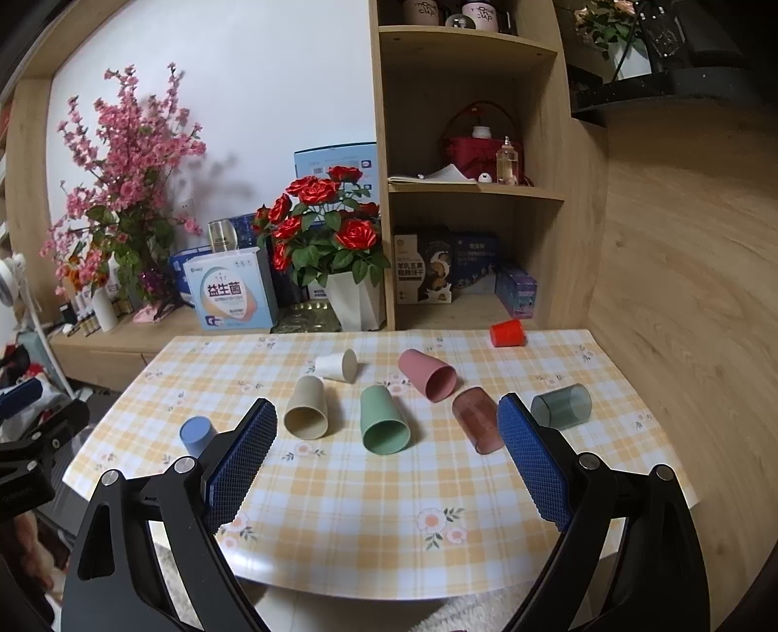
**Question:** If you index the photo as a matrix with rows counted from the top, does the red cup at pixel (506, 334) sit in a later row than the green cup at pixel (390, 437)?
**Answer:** no

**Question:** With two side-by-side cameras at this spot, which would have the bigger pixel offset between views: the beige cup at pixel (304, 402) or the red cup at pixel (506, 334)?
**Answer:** the beige cup

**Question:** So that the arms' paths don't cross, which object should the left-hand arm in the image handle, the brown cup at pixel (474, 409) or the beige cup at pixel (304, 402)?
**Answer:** the beige cup

